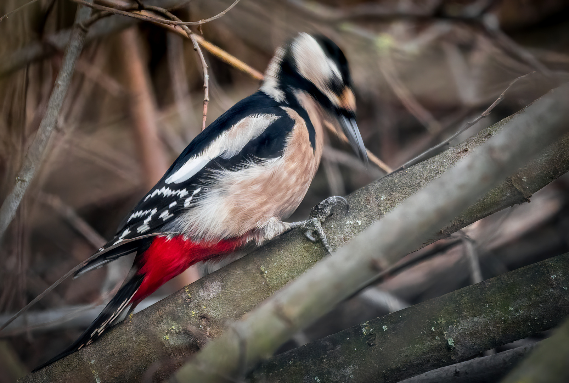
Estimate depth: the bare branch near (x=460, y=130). 242 millimetres
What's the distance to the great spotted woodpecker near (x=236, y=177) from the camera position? 273 millimetres
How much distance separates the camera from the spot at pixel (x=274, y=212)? 270 millimetres
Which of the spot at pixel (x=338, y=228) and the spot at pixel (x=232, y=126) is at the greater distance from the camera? The spot at pixel (x=232, y=126)
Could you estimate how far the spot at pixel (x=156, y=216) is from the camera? 268 millimetres
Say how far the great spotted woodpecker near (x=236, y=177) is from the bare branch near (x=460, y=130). 119 millimetres
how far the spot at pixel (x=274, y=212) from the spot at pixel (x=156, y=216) 64 millimetres
